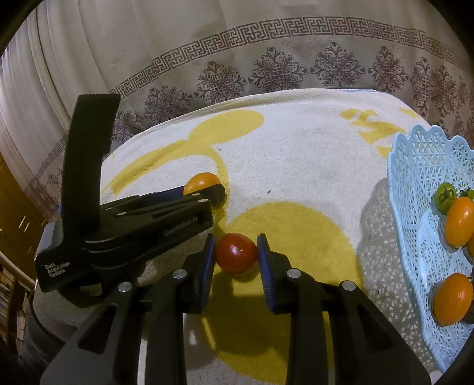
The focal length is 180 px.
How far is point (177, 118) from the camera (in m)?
0.42
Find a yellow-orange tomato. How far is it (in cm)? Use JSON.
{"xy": [201, 181], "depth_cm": 18.6}
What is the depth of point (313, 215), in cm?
14.9
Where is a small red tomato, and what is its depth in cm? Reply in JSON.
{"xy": [236, 253], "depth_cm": 11.0}
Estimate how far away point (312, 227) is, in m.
0.14
